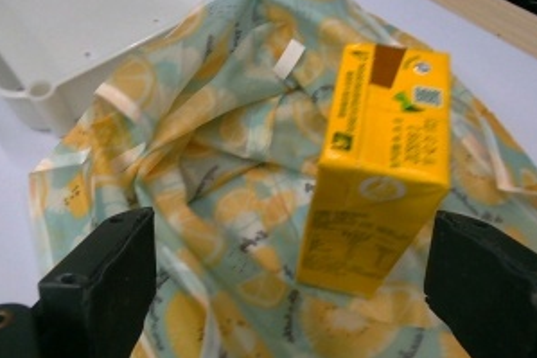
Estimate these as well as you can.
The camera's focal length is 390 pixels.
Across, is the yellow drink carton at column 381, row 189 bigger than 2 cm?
yes
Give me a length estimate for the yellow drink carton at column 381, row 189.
Looks like 11.4 cm.
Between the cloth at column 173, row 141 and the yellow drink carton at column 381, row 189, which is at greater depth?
The farther one is the cloth.
